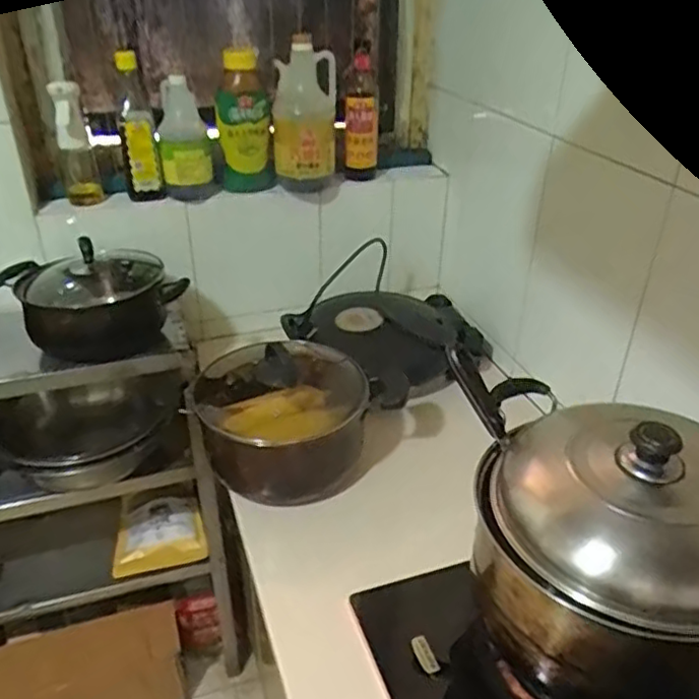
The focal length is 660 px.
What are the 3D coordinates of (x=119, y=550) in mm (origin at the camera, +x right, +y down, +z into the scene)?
(-428, 373, 1228)

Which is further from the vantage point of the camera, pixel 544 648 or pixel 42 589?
pixel 42 589

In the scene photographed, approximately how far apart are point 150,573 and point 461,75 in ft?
3.534

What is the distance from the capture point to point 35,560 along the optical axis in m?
1.223

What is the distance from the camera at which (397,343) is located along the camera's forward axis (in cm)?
122.4

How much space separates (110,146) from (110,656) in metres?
0.960

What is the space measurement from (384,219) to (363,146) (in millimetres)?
145

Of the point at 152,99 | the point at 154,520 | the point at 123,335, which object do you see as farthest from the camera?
the point at 154,520

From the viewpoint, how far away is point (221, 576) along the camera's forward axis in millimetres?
1312

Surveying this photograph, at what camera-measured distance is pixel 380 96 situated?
4.028 ft

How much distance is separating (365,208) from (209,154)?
0.999ft

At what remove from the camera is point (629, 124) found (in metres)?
0.813

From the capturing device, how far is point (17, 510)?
3.523ft

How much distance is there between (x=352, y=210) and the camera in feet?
4.089

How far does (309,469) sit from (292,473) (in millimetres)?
24

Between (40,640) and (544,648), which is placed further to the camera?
(40,640)

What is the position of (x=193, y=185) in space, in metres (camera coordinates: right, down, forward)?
(-0.264, -0.278, 1.120)

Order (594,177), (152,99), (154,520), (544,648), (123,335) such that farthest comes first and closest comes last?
1. (154,520)
2. (152,99)
3. (123,335)
4. (594,177)
5. (544,648)

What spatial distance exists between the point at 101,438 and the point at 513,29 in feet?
3.376

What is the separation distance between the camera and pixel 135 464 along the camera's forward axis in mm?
1081

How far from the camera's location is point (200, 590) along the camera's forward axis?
1357 mm

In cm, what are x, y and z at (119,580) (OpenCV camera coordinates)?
(-42.2, 42.4, 121.2)

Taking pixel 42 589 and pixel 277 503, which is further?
pixel 42 589
